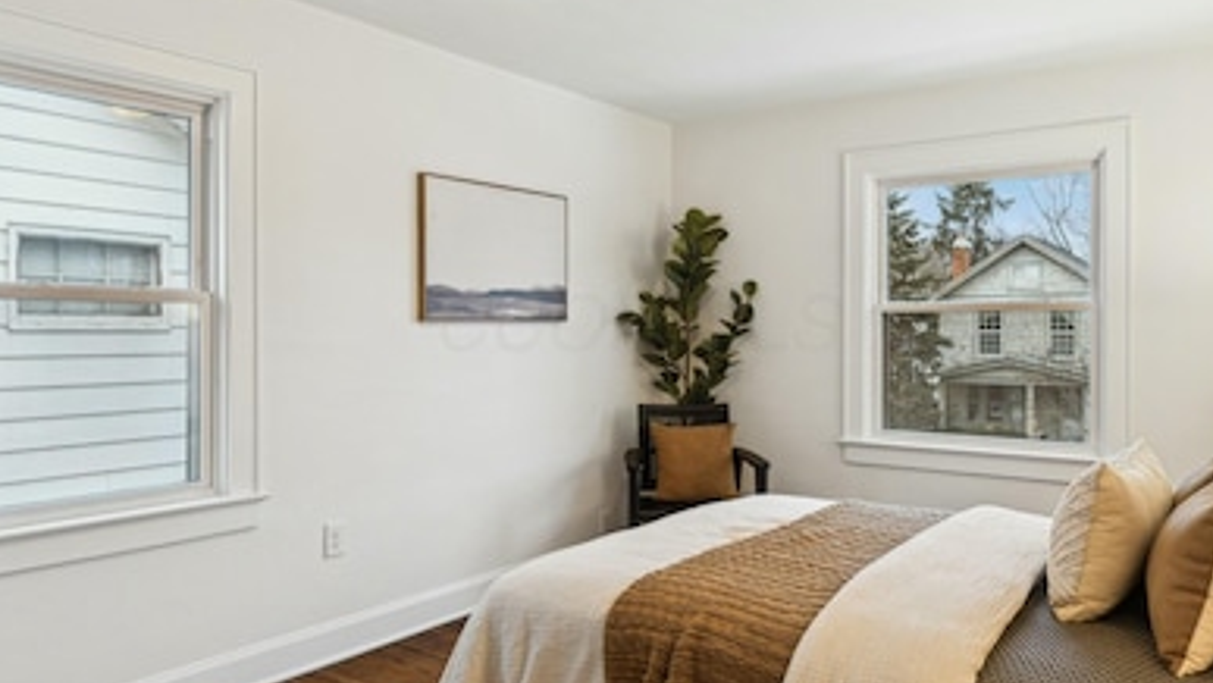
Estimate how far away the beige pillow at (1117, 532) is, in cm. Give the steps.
Opposite edges: (1142, 443), (1060, 621)
Actual span ~ 40.7 cm
Span in the image = sqrt((1142 - 1060)**2 + (621 - 443)**2) = 196 px
Focal length ~ 930 px
Depth = focal length * actual span / span in the image = 930 * 40.7 / 196 = 193.1 cm
